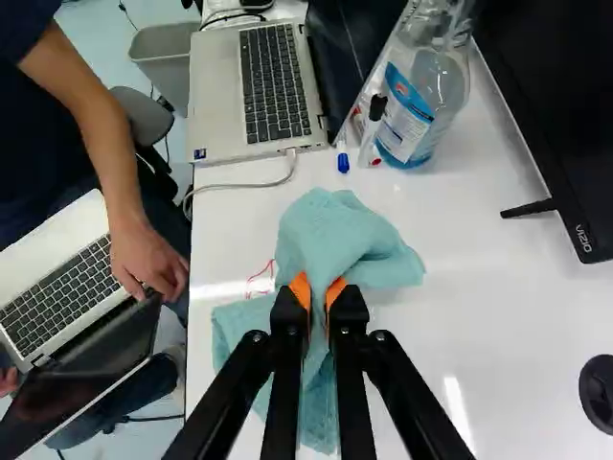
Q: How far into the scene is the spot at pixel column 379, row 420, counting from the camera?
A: 25.0 cm from the camera.
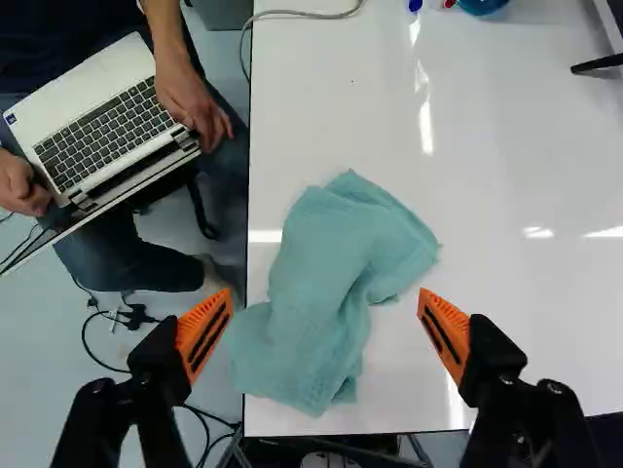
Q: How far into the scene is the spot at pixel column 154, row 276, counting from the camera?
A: 60.5 cm from the camera.
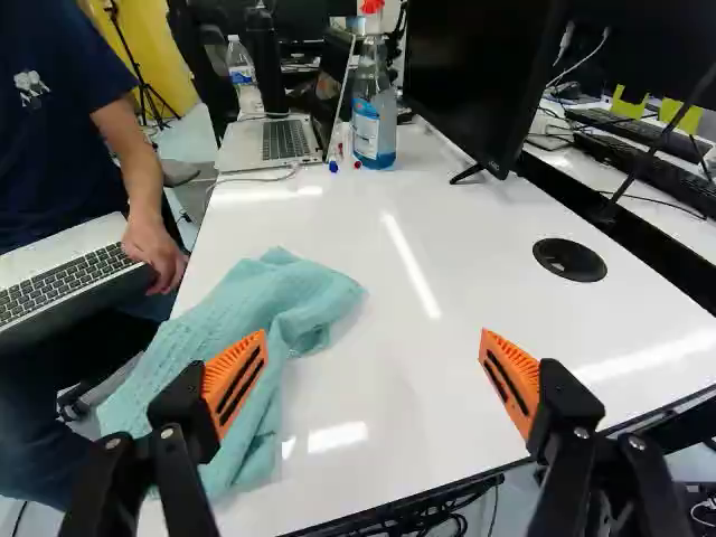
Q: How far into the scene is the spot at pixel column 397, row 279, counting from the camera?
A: 32.9 cm from the camera.
